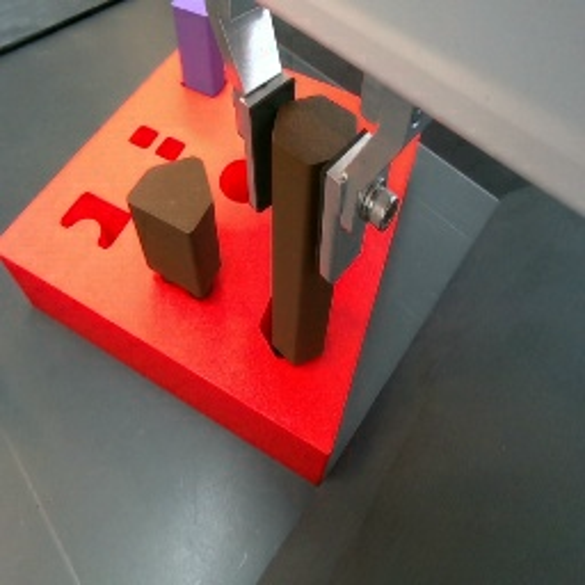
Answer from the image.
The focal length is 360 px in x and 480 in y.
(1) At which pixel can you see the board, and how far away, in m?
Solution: (218, 343), 0.200 metres
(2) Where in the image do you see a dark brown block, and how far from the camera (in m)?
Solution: (177, 225), 0.170 metres
